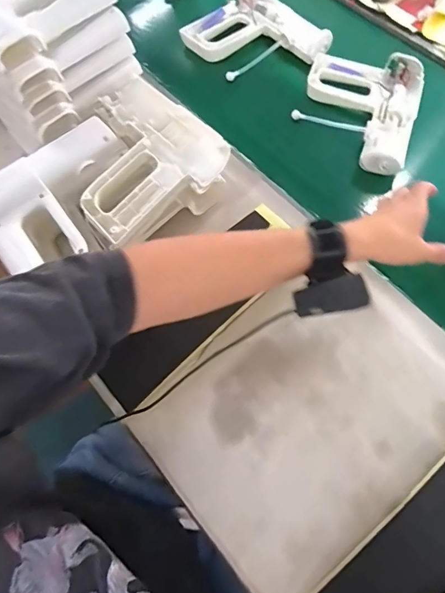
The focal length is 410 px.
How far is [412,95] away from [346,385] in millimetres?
467

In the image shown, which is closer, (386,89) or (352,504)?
(352,504)

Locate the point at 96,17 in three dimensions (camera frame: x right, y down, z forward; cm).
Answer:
(-16.3, -36.6, 51.5)

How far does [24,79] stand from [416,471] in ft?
2.062

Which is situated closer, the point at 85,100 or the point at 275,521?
the point at 275,521

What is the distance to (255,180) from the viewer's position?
0.575 meters

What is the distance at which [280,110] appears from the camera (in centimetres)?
65.2

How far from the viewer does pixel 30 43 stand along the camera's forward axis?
0.479 meters

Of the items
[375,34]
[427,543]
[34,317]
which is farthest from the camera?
[375,34]

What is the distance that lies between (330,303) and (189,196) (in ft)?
0.878

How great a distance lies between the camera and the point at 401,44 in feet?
2.277

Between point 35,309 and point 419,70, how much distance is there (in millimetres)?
655

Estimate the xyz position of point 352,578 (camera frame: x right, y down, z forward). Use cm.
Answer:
(12.7, 26.5, 40.7)

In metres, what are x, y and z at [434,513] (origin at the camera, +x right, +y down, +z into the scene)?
(0.213, 0.214, 0.407)

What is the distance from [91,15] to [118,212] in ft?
0.885

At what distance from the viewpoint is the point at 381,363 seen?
0.464 metres

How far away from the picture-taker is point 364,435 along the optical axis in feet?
1.472

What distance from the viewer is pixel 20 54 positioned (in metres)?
0.486

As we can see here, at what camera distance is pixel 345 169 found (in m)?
0.598

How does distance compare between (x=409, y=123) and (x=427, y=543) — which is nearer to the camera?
(x=427, y=543)

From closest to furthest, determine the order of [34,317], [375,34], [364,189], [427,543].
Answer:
[34,317] → [427,543] → [364,189] → [375,34]

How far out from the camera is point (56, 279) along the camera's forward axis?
1.040 feet

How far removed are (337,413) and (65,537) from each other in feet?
0.979
